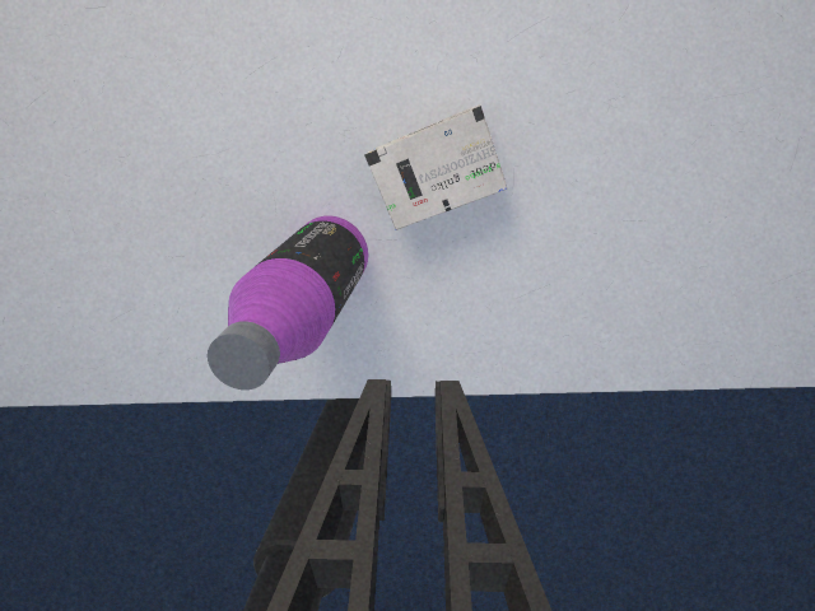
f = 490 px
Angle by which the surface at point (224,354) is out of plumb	90 deg
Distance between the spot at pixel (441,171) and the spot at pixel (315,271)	102 mm
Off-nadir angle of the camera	26 deg
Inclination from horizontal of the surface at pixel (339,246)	90 deg
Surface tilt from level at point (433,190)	0 deg
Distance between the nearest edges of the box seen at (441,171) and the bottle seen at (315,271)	33 mm
